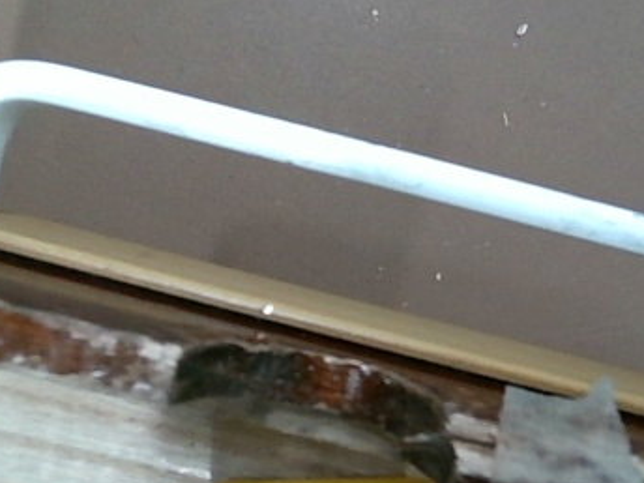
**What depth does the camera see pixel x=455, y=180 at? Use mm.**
122 mm.

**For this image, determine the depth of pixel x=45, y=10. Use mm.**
282 mm.

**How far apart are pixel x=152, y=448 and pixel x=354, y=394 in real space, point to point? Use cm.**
7.9 cm.

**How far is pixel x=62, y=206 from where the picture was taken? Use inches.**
11.3 in.

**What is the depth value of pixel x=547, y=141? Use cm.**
26.9 cm.

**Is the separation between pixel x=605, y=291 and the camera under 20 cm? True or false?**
False.

